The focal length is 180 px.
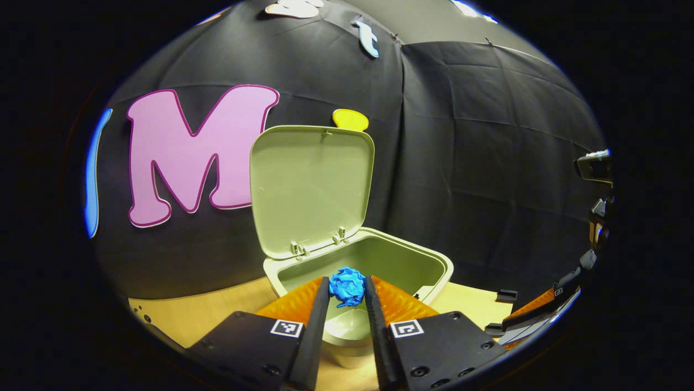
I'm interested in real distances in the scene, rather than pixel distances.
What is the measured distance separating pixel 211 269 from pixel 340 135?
0.452 metres

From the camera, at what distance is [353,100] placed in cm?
52.0

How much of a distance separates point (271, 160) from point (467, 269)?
906mm

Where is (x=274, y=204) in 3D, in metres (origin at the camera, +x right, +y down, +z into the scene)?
(-0.086, 0.012, 0.199)

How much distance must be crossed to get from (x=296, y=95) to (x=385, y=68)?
0.544m

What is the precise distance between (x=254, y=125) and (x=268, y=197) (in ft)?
0.783

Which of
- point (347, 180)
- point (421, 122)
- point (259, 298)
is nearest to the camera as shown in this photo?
point (347, 180)

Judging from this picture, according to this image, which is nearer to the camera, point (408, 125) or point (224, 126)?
point (224, 126)

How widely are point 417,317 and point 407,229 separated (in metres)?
0.798

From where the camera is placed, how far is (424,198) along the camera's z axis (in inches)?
29.86

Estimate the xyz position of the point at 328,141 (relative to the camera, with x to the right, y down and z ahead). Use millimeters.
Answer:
(-24, -81, 222)

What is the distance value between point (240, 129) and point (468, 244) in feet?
3.059

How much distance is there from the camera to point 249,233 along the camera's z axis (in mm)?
370

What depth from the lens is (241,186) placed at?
0.326 meters

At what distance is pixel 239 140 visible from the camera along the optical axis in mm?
300

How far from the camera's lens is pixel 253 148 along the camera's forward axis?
164 millimetres

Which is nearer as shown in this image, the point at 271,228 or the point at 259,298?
the point at 271,228

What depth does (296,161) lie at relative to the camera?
203 millimetres

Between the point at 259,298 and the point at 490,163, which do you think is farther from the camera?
the point at 490,163

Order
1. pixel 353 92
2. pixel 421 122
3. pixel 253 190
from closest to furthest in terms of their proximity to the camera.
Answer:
pixel 253 190, pixel 353 92, pixel 421 122

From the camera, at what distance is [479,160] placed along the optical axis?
0.600m

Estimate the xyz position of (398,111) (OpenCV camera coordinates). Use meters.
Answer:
(0.248, -0.460, 0.746)

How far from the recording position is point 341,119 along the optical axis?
19.60 inches
